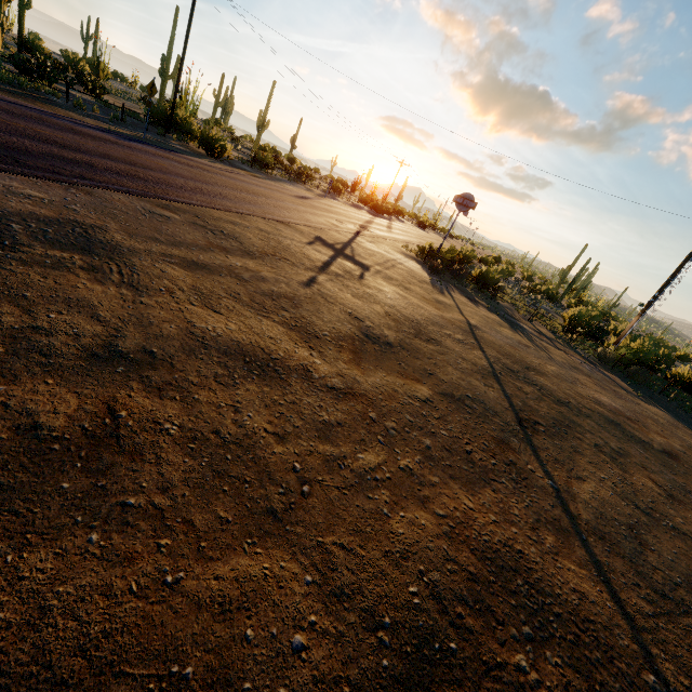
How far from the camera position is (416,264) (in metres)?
20.2

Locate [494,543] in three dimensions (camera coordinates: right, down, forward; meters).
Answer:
(1.67, 2.22, 3.89)

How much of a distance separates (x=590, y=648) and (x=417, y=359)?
5.10m

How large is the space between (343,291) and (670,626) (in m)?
7.93

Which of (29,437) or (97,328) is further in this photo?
(97,328)

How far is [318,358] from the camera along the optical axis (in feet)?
18.6

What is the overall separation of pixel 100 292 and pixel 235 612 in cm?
401

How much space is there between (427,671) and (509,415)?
5458mm

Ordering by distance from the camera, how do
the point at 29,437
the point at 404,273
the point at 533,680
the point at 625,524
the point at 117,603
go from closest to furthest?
the point at 117,603
the point at 29,437
the point at 533,680
the point at 625,524
the point at 404,273

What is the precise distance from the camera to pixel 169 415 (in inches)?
131

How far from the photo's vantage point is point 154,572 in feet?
7.44

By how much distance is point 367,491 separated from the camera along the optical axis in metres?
3.76

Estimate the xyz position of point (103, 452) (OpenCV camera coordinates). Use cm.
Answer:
(-192, 84, 274)

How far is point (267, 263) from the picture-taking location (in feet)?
27.4

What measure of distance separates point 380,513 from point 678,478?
30.1 feet

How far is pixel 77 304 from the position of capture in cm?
402

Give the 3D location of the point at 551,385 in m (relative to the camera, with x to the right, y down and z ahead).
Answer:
(6.06, 1.16, 10.18)

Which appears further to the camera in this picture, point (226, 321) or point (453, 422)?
point (453, 422)

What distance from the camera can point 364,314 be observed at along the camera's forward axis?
8.27 meters

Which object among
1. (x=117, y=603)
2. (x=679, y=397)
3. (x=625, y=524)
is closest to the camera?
(x=117, y=603)

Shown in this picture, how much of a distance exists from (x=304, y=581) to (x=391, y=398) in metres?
3.36

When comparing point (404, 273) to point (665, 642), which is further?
point (404, 273)

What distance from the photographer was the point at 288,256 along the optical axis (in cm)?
960
